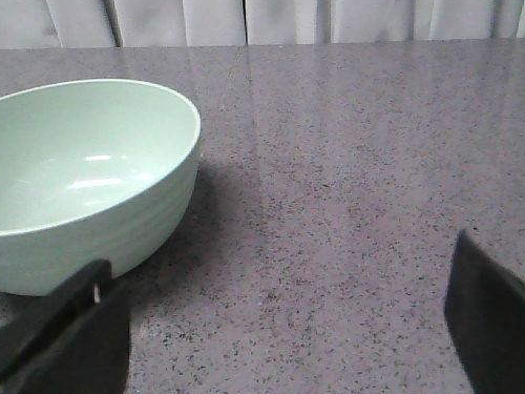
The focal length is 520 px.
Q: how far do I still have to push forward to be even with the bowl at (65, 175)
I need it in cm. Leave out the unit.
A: 31.0
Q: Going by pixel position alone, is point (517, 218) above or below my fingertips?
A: above
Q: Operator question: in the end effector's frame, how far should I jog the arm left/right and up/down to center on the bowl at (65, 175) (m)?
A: 0.184 to the left and 0.105 down
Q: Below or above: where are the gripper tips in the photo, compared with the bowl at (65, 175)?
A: below
